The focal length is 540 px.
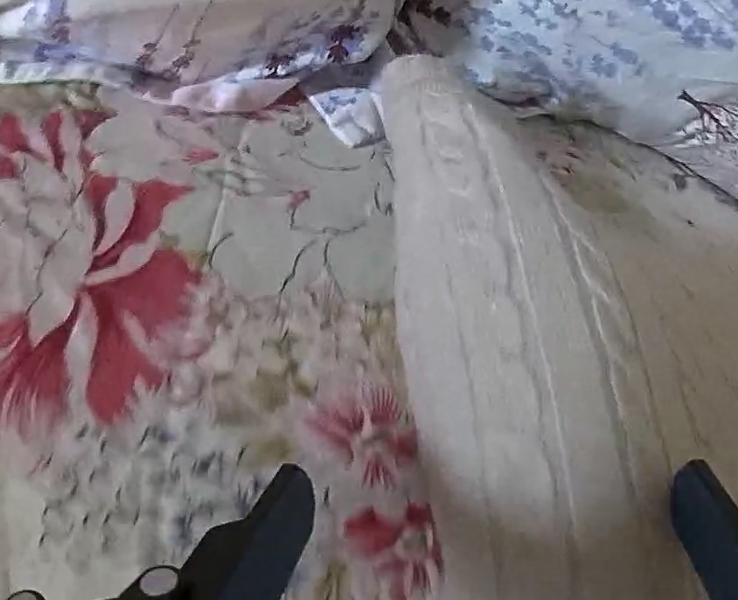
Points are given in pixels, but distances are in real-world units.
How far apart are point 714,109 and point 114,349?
0.32 m

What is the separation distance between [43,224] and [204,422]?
0.260 ft

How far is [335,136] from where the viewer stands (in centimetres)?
20.5

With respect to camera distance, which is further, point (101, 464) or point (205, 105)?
point (205, 105)

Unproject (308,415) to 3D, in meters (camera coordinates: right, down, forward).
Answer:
(-0.018, 0.031, 0.147)

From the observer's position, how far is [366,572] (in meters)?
0.13

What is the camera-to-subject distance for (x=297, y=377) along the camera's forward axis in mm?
152

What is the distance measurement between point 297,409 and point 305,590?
0.162ft

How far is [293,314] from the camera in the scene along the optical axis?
0.16 metres

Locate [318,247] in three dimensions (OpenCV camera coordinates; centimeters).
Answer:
(-1.7, -1.7, 17.6)

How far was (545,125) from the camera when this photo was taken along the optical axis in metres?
0.28

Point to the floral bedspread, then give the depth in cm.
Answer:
[61,305], 13.4 cm

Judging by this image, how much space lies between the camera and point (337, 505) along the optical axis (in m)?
0.14

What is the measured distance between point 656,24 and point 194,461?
26.4 cm

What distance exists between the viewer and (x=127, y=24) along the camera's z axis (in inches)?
5.77

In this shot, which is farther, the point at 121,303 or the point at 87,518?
the point at 121,303

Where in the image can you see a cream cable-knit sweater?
(585, 393)

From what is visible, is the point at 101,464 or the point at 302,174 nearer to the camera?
the point at 101,464

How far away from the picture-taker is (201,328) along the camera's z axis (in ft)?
0.49
